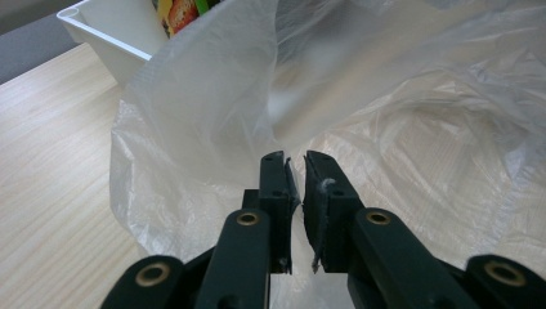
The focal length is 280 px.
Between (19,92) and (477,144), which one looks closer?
(477,144)

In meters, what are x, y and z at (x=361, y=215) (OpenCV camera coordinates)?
(0.022, 0.016, 0.071)

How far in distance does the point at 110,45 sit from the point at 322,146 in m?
0.190

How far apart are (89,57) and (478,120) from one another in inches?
17.16

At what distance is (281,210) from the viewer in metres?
0.078

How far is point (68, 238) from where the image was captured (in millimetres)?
201

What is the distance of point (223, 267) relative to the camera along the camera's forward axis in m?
0.055

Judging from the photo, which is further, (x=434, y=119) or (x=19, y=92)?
(x=19, y=92)

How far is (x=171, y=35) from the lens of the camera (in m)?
0.305

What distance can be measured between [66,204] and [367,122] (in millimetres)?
257

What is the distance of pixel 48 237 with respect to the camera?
7.96 inches

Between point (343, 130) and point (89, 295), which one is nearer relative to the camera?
point (89, 295)

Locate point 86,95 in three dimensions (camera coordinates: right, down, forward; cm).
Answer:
(-20.3, -6.4, 30.3)

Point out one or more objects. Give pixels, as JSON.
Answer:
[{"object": "clear plastic bag", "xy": [399, 128]}]

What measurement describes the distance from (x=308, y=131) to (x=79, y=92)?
0.853 ft

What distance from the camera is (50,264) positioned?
0.190m

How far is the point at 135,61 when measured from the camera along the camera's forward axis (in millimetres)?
211

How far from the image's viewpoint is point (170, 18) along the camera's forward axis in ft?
0.953
